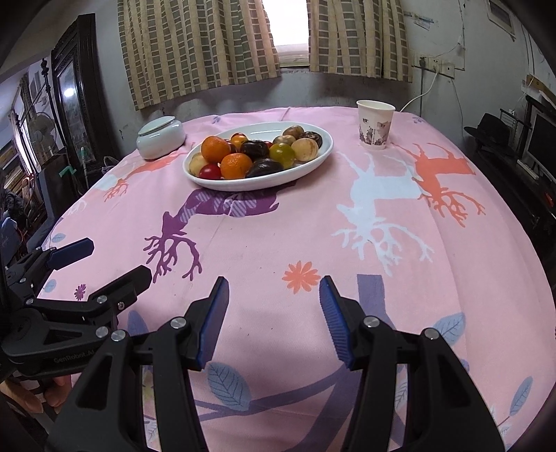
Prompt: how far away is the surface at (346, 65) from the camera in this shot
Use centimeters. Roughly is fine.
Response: Somewhere near 67 centimeters.

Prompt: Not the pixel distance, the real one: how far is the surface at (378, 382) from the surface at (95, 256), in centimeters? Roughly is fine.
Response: They're about 36 centimeters apart.

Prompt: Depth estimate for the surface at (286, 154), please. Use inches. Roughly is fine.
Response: 11 inches.

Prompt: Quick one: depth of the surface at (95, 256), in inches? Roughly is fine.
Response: Approximately 9 inches.

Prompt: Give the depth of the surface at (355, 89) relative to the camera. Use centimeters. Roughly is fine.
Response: Its depth is about 84 centimeters.

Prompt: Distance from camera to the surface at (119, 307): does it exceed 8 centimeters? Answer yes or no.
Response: yes

